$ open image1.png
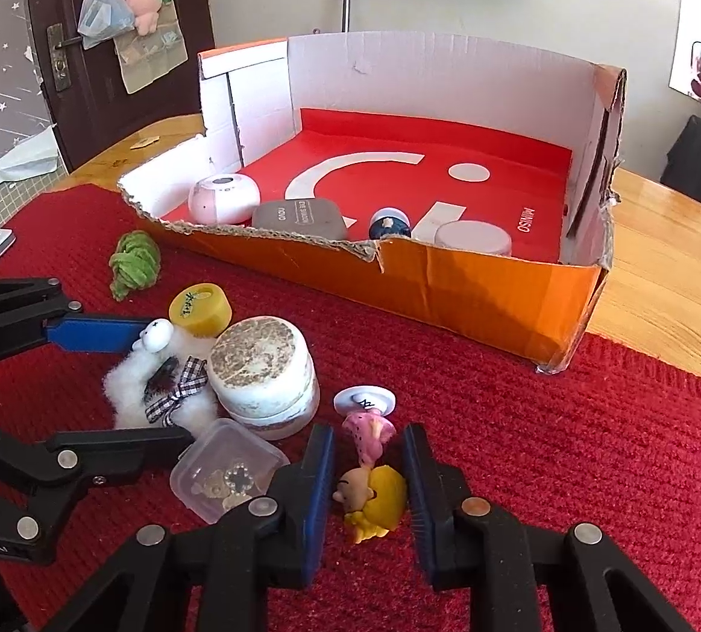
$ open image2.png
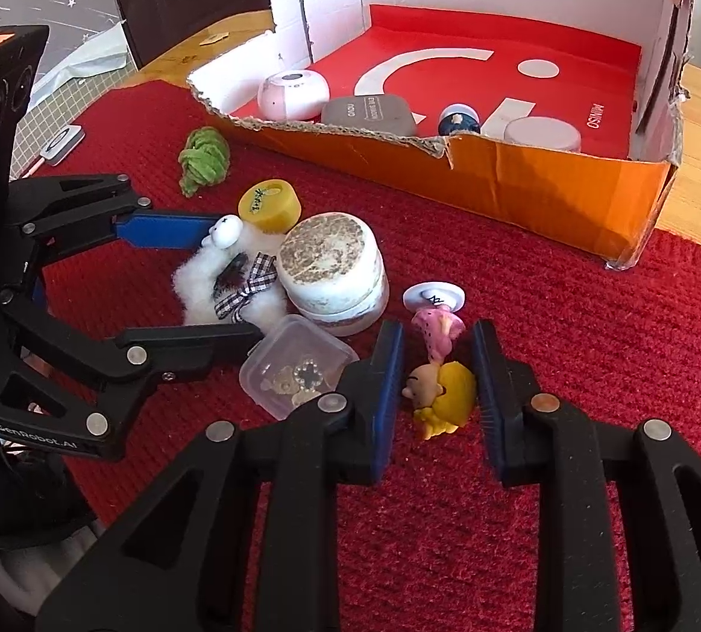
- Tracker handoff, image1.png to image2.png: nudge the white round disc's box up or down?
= up
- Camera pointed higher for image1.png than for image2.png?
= yes
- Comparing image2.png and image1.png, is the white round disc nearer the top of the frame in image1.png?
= no
